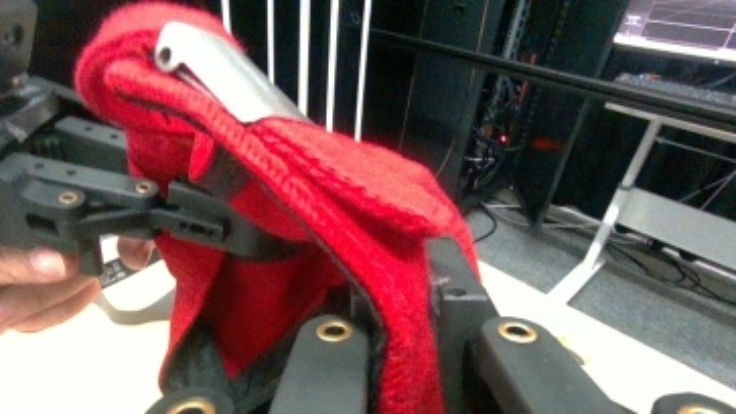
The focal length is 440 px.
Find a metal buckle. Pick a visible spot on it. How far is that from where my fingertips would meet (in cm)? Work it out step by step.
Where the fingertips would meet: at (390, 269), depth ~ 11.2 cm
Metal buckle: at (236, 76), depth ~ 7.8 cm
Ahead = object depth - fingertip depth = 7.8 - 11.2 = -3.4 cm
Right of the fingertips ~ -3.0 cm
Down from the fingertips ~ -3.6 cm
Straight-line distance = sqrt(ahead**2 + right**2 + down**2) = sqrt((-3.4)**2 + (-3.0)**2 + (-3.6)**2) = 5.8 cm
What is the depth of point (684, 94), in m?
1.220
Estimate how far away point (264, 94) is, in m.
0.079
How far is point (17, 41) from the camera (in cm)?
17.0
